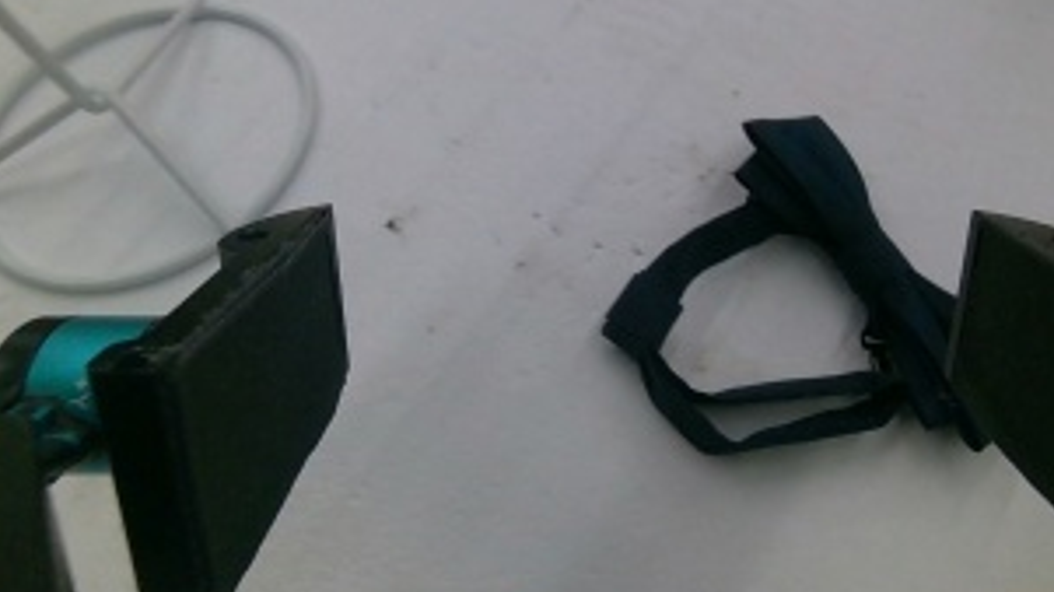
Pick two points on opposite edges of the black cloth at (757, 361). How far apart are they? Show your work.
Real span ≈ 8.7 cm
Opposite edges: (675, 421), (902, 258)
Span in pixels = √((902 - 675)² + (421 - 258)²) = 279 px
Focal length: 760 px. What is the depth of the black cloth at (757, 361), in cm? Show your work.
Distance = focal length × real span / span in pixels = 760 × 8.7 / 279 = 23.7 cm
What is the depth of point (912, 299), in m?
0.229
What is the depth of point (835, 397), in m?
0.237
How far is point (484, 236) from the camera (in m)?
0.273
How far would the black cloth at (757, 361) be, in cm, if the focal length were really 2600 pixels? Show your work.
Distance = focal length × real span / span in pixels = 2600 × 8.7 / 279 = 81.1 cm
